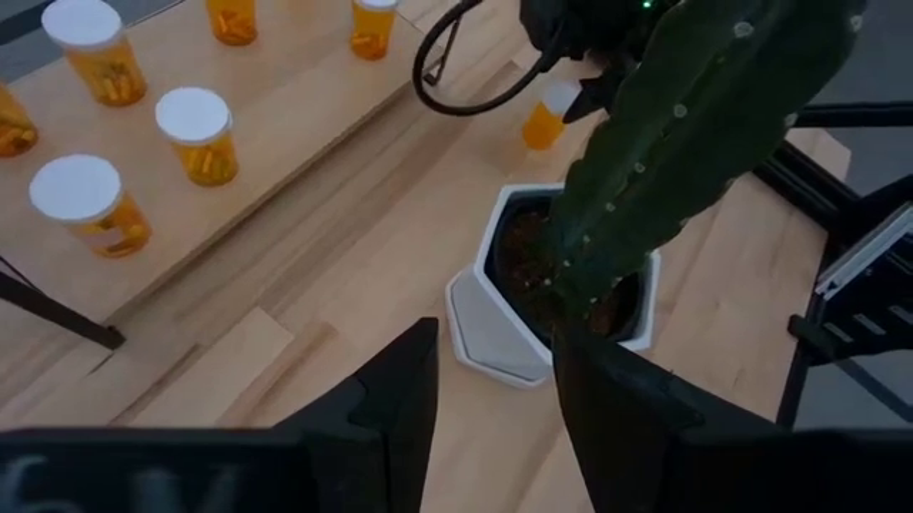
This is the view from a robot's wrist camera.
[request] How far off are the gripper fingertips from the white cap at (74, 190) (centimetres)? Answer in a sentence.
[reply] From the fingertips, the distance to the white cap at (74, 190) comes to 29.5 cm.
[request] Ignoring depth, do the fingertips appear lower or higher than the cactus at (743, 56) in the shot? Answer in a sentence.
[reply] The fingertips are lower in the shot.
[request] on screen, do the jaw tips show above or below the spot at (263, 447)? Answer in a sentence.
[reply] In the 2D image, the jaw tips are above the spot at (263, 447).
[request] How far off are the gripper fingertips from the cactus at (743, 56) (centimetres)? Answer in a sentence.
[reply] From the fingertips, the distance to the cactus at (743, 56) comes to 13.0 cm.
